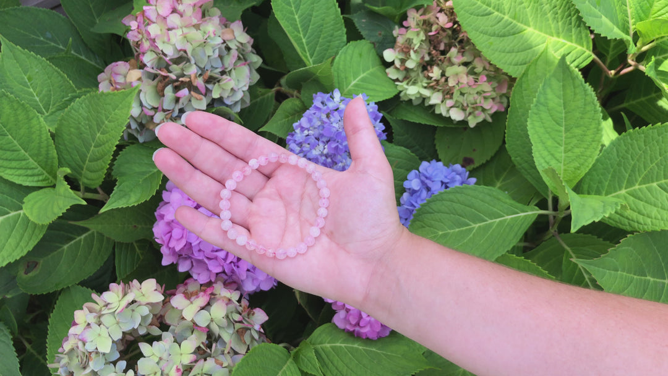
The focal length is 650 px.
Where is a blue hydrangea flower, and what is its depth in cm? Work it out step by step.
Pixel: (327, 132)
Endpoints: (292, 151), (373, 102)
Span in pixels = √((373 − 292)² + (151 − 102)²) = 95 px
Physical span ≈ 6.9 cm
Depth = focal length × physical span ÷ span in pixels = 650 × 6.9 ÷ 95 = 47.2 cm
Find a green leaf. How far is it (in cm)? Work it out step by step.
Pixel: (522, 117)
Endpoints: (522, 174), (536, 57)
Span in pixels = √((536 − 522)² + (174 − 57)²) = 118 px
Physical span ≈ 8.8 cm
Depth = focal length × physical span ÷ span in pixels = 650 × 8.8 ÷ 118 = 48.5 cm
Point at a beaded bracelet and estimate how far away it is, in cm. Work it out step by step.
Pixel: (245, 173)
Endpoints: (220, 218), (328, 189)
Span in pixels = √((328 − 220)² + (218 − 189)²) = 112 px
Physical span ≈ 7.9 cm
Depth = focal length × physical span ÷ span in pixels = 650 × 7.9 ÷ 112 = 45.8 cm
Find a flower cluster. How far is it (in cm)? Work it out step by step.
Pixel: (201, 250)
Endpoints: (156, 211), (256, 291)
Span in pixels = √((256 − 156)² + (291 − 211)²) = 128 px
Physical span ≈ 9.2 cm
Depth = focal length × physical span ÷ span in pixels = 650 × 9.2 ÷ 128 = 46.7 cm
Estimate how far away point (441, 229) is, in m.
0.46
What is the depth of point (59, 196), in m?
0.45
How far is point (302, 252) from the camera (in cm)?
44.6
